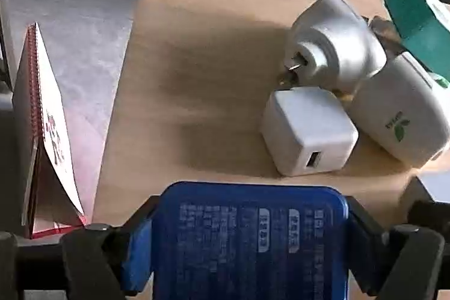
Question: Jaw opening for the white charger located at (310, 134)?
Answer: 4.8 centimetres

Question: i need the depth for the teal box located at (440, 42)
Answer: 27.1 centimetres

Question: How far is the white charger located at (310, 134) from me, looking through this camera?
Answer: 21.9 centimetres

